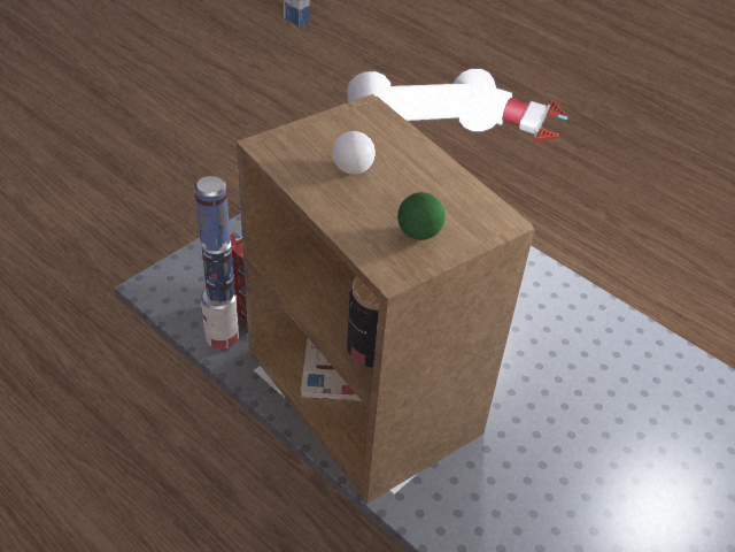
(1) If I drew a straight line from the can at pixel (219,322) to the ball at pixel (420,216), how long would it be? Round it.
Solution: around 2 feet
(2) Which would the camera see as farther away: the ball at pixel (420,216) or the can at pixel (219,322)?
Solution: the can
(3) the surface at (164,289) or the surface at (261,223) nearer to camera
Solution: the surface at (261,223)
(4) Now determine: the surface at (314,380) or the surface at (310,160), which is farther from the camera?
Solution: the surface at (314,380)
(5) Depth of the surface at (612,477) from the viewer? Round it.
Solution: around 5 feet
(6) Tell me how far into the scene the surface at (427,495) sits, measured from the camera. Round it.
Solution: around 5 feet
